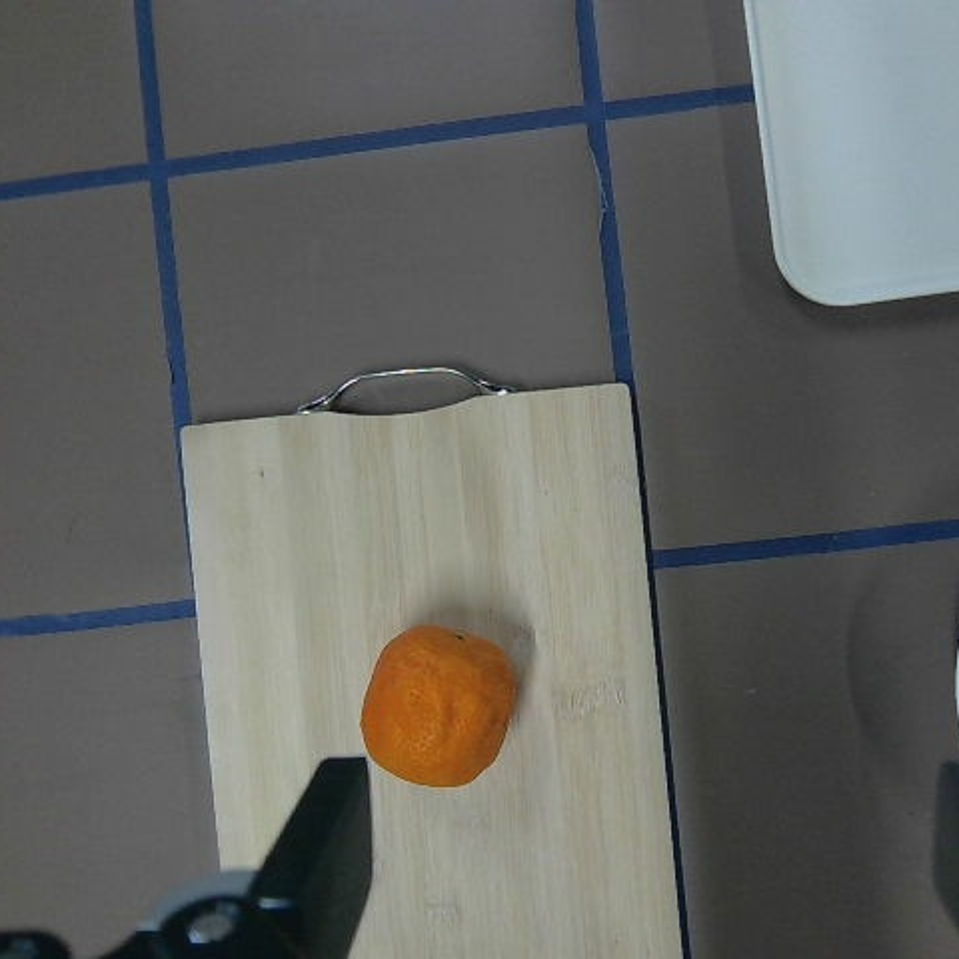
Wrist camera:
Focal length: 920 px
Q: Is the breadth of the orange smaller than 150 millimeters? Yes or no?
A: Yes
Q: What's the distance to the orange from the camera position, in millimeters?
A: 428
